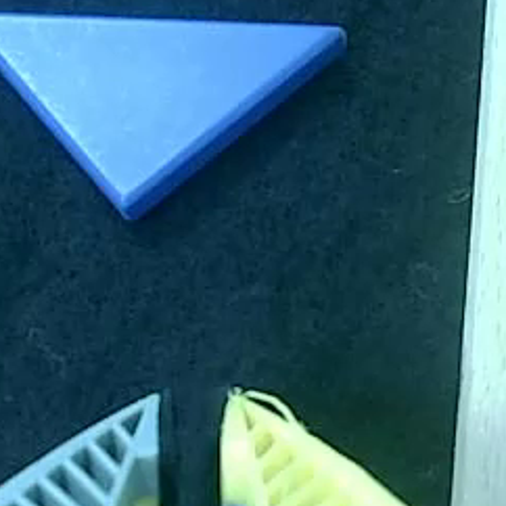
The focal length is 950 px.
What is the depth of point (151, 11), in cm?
16.7
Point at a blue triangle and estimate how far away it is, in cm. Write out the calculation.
Position in the image: (143, 97)
Endpoints: (145, 210), (153, 20)
Size in the image = sqrt((153 - 145)^2 + (210 - 20)^2) = 190 px
Real size ≈ 3.2 cm
Depth = focal length * real size / size in the image = 950 * 3.2 / 190 = 16.0 cm
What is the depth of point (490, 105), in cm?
15.5
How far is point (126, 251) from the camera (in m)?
0.157
